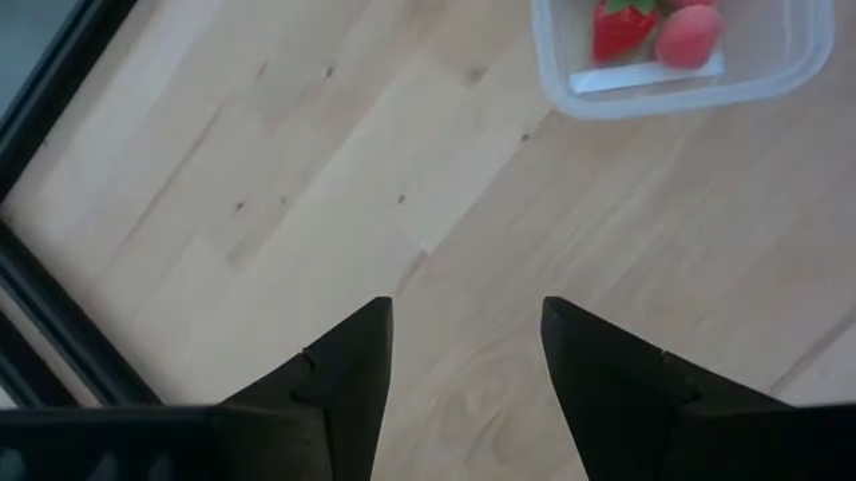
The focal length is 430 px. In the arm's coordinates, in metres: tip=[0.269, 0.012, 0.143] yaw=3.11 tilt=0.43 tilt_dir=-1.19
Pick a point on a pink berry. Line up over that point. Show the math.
Pink berry: pixel (690, 31)
Going straight down, the gripper lands at: (496, 287)
Error right in the picture ~ 0.102 m
Error up in the picture ~ 0.133 m
Picture right, in the arm's axes = (cos(yaw), sin(yaw)) = (cos(3.11), sin(3.11)) = (-1.000, 0.032)
Picture up, in the arm's axes = (-sin(yaw), cos(yaw)) = (-0.032, -1.000)
Move = error right * picture right + error up * picture up = 0.102 * (-1.000, 0.032) + 0.133 * (-0.032, -1.000) = (-0.106, -0.130) m
New position = tip + move = (0.269, 0.012) + (-0.106, -0.130) = (0.163, -0.118) m
Distance to move = sqrt((-0.106)**2 + (-0.130)**2) = 0.168 m
Lined up already (within 0.02 m)? 0.168 >= 0.02, so no
